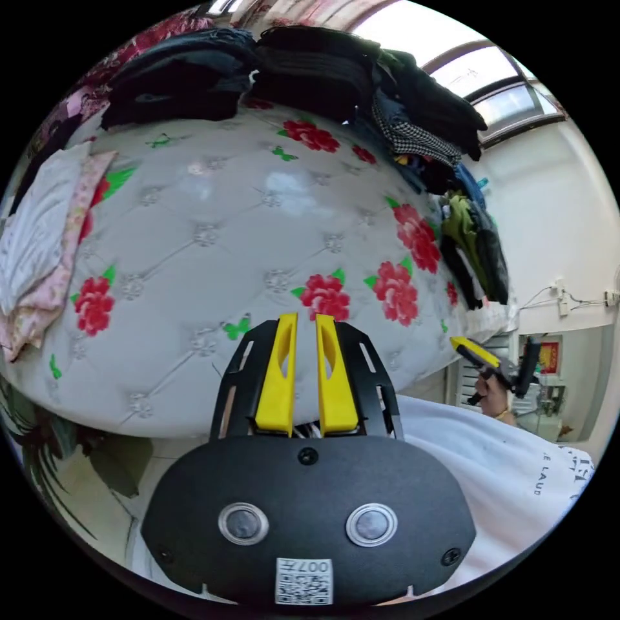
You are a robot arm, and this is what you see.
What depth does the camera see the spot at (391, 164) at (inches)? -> Depth: 17.2 in.
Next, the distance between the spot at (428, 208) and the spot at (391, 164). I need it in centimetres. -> Roughly 19.4 cm in a straight line.
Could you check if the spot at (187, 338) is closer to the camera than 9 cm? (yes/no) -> No
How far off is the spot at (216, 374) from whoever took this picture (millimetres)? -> The depth is 194 mm.
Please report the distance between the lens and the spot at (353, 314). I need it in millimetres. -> The camera is 287 mm from the spot at (353, 314).
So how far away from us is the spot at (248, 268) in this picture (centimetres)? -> 22.8 cm or so.
